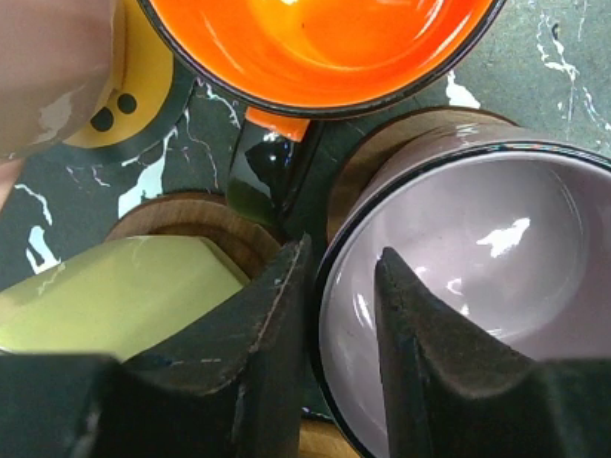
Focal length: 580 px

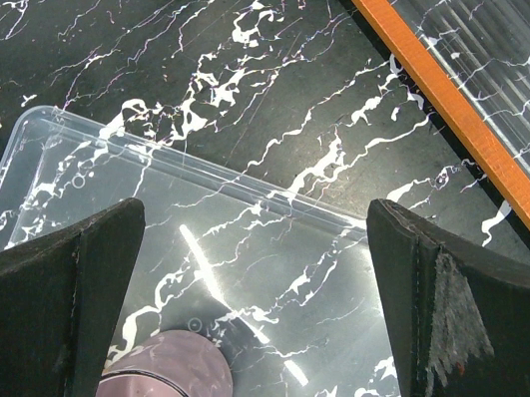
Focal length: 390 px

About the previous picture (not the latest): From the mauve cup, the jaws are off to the left as seen in the photo.
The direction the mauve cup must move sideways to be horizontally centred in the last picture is right.
